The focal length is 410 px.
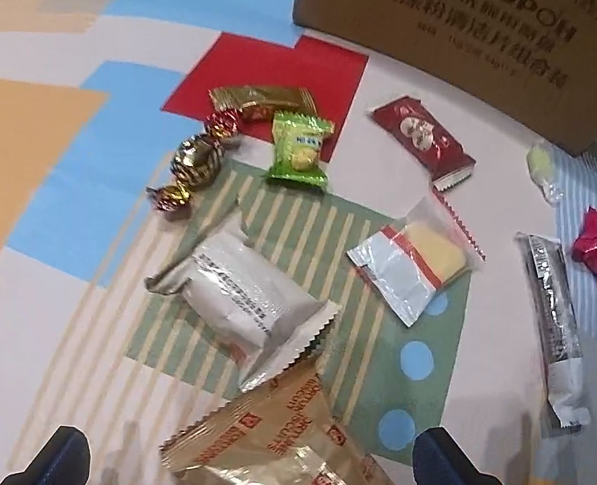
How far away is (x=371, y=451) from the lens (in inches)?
5.83

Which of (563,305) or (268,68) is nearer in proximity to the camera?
(563,305)

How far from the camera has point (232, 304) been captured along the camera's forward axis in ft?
0.460

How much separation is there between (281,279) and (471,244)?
105 mm

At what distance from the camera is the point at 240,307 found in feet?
0.460

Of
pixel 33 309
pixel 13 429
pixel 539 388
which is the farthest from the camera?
pixel 539 388

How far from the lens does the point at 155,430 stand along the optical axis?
0.455 ft

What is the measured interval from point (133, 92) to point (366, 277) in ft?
0.549

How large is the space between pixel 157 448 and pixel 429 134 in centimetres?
19.8

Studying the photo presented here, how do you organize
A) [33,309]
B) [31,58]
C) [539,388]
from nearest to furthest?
[33,309] < [539,388] < [31,58]

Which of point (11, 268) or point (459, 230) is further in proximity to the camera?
point (459, 230)

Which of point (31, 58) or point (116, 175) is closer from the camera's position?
point (116, 175)

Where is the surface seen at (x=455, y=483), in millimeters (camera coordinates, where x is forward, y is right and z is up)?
(80, 39, -54)

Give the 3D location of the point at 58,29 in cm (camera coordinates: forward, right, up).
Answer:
(25.0, -17.5, 17.6)

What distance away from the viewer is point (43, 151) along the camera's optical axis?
193 mm

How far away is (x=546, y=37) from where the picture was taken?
0.654ft

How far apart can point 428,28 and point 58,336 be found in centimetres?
27.4

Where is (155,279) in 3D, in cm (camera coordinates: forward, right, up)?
(14.5, -5.2, -1.3)

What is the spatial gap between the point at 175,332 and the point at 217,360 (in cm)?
2.1

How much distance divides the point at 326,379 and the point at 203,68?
193 millimetres

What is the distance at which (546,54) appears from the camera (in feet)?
0.686

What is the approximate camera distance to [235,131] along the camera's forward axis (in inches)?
7.75

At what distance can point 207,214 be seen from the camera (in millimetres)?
187
